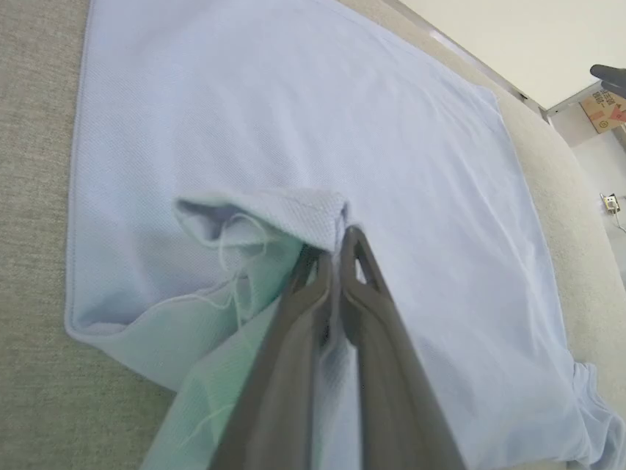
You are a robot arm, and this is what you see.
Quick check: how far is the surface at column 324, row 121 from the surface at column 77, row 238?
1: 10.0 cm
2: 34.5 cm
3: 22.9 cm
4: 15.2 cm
4
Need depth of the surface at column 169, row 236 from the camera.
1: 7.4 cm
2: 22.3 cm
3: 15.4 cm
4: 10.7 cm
3
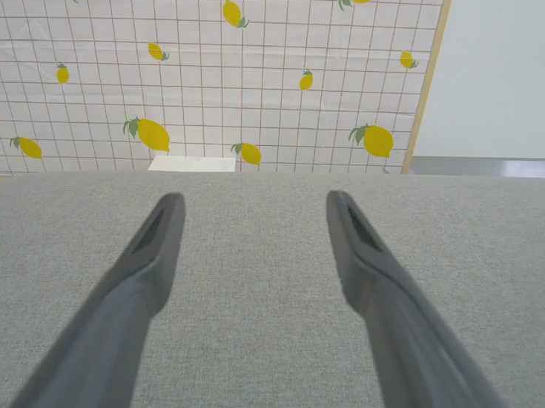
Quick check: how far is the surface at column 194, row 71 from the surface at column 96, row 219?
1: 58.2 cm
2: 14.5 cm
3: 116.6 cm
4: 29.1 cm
1
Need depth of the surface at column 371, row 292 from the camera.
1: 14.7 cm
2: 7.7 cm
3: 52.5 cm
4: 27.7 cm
2
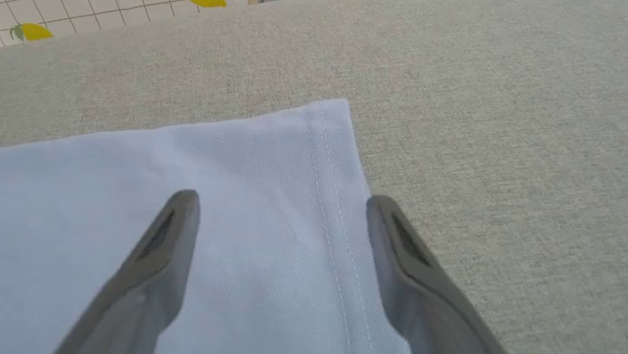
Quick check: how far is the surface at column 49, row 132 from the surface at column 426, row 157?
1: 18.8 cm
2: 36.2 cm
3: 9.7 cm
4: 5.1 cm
1
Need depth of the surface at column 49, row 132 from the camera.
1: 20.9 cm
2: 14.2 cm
1
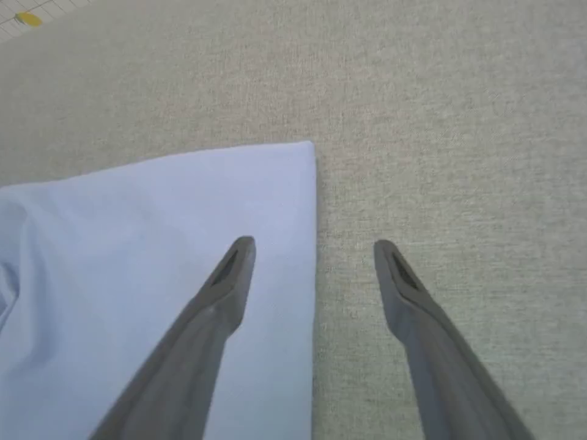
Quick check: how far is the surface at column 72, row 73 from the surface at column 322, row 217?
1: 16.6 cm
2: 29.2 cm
2
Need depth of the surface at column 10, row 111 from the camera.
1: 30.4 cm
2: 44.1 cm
1
